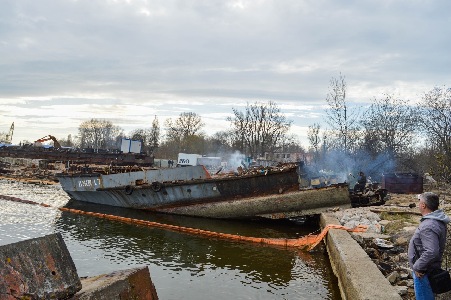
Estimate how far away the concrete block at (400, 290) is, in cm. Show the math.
Edges: (393, 287), (407, 287)
True size ~ 18.2 cm
Size in pixels = 407 - 393 = 14 px
Focal length ~ 300 px
Depth = focal length * true size / size in pixels = 300 * 18.2 / 14 = 390.0 cm
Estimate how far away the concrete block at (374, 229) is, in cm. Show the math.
Edges: (366, 229), (380, 230)
True size ~ 31.4 cm
Size in pixels = sqrt((380 - 366)**2 + (230 - 229)**2) = 14 px
Depth = focal length * true size / size in pixels = 300 * 31.4 / 14 = 672.9 cm
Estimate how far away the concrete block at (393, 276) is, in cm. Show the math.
Edges: (386, 279), (398, 273)
True size ~ 18.9 cm
Size in pixels = sqrt((398 - 386)**2 + (279 - 273)**2) = 13 px
Depth = focal length * true size / size in pixels = 300 * 18.9 / 13 = 436.2 cm
